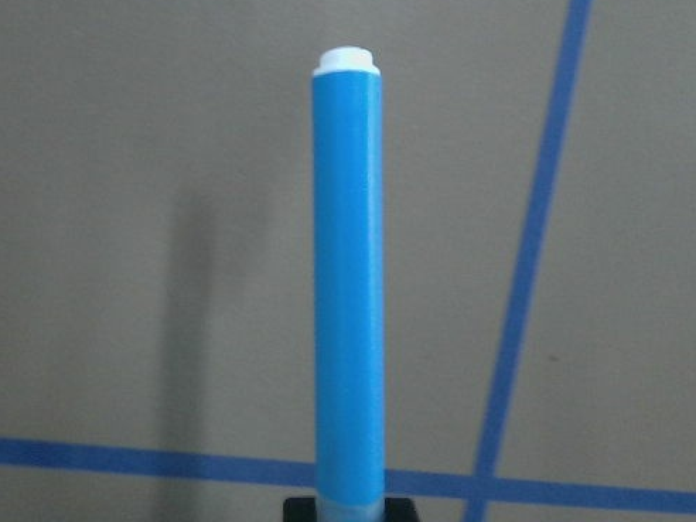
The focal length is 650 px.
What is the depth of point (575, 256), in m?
0.304
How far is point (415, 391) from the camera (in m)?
0.291
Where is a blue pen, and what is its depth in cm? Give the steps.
Location: (345, 77)
Endpoints: (314, 284), (381, 284)
Size in pixels = 381 - 314 = 67 px
True size ≈ 1.5 cm
Distance from the camera = focal length · true size / size in pixels = 650 · 1.5 / 67 = 14.6 cm
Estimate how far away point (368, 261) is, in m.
0.146
